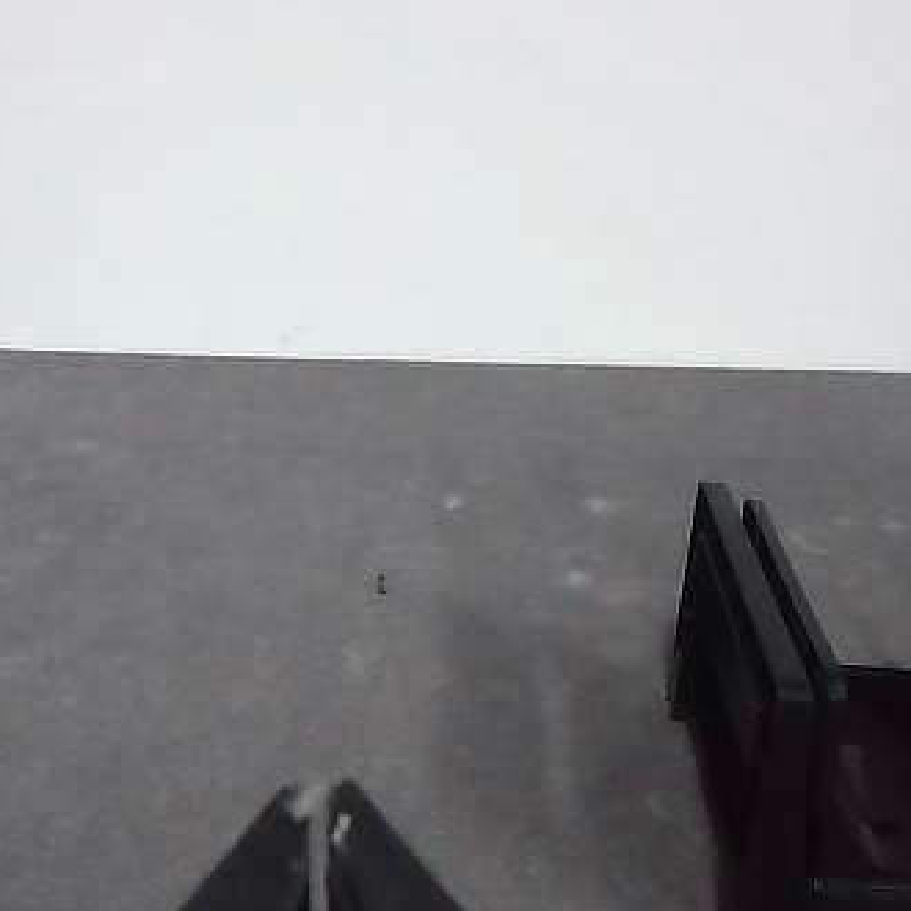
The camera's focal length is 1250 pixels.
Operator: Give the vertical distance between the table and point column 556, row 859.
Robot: approximately 0.0 cm
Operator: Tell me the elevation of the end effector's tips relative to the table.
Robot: approximately 15.0 cm
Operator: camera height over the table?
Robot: approximately 22.9 cm
